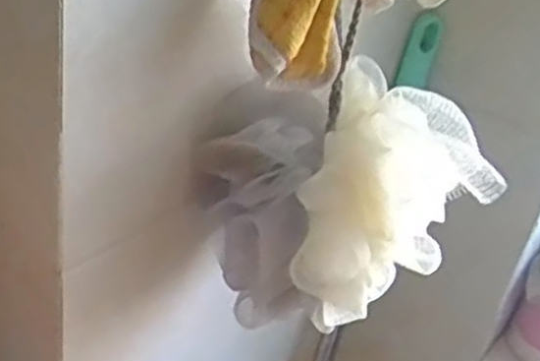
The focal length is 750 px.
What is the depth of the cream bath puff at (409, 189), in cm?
46.6
